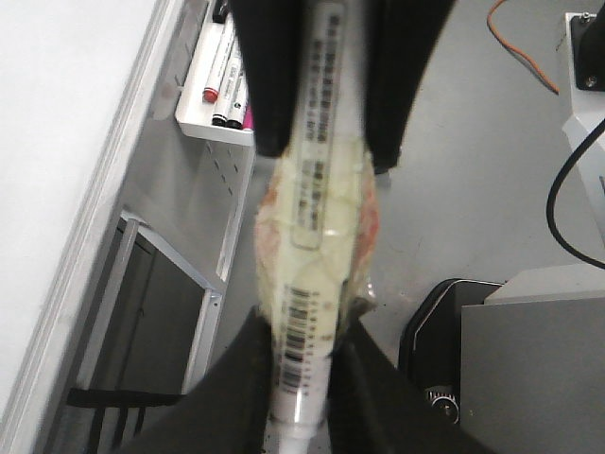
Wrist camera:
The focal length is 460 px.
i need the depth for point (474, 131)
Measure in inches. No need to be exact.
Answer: It's 48 in away.
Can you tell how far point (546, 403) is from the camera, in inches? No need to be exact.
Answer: About 23 in.
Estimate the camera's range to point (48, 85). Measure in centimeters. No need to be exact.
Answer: It's 26 cm away.
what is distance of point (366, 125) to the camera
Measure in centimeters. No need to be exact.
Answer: 8 cm.
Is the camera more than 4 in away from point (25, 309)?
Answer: yes
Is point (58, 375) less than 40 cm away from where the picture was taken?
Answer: yes
